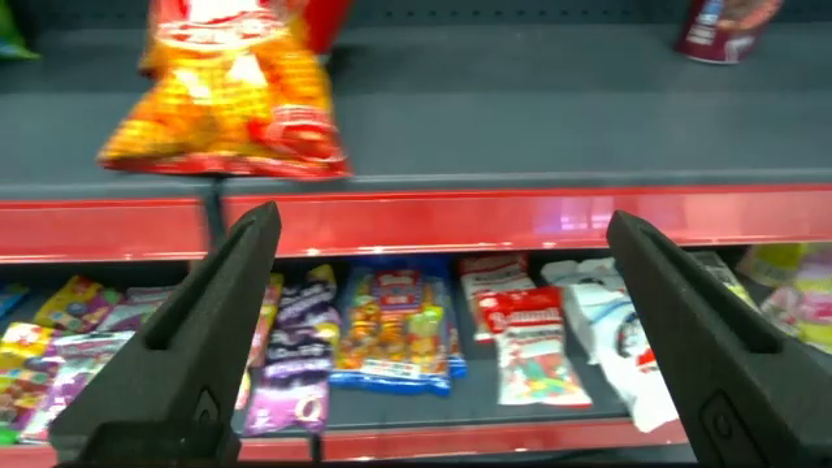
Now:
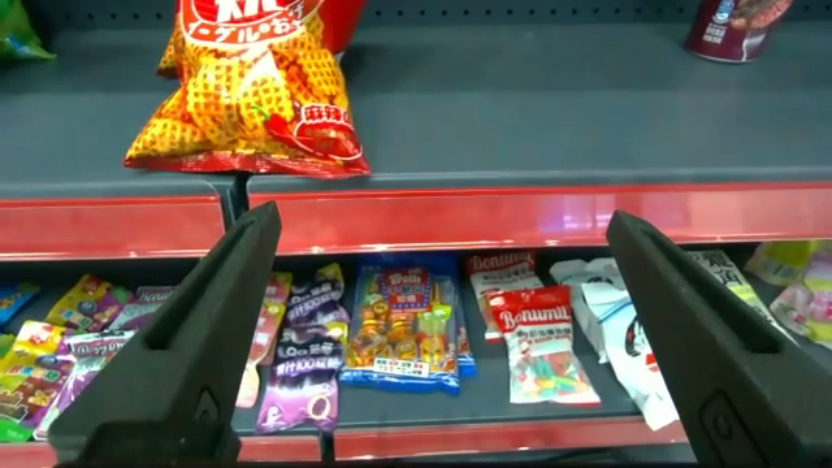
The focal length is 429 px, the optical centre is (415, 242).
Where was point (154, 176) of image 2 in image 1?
[131, 177]
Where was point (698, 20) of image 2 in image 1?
[686, 21]
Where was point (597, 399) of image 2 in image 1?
[588, 401]
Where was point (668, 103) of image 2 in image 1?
[654, 104]
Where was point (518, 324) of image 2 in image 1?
[508, 325]
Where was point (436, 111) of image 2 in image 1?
[420, 112]
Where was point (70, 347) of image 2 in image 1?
[59, 349]
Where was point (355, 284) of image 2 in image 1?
[346, 285]
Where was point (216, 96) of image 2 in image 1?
[192, 98]
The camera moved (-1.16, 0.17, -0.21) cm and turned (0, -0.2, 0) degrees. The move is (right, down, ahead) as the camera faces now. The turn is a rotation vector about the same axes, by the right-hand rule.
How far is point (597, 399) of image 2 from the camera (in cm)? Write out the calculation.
Match in image 1: (588, 401)
Lens distortion: small
With the camera's turn undone = (588, 401) rotated by (0, 0.2, 0) degrees = (590, 401)
Disparity in x = 590 - 597 = -7 px, too small to triangulate
Depth ≈ 57.9 cm
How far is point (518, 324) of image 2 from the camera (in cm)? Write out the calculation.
Match in image 1: (508, 325)
Lens distortion: small
With the camera's turn undone = (508, 325) rotated by (0, 0.2, 0) degrees = (510, 325)
Disparity in x = 510 - 518 = -8 px, too small to triangulate
Depth ≈ 62.5 cm
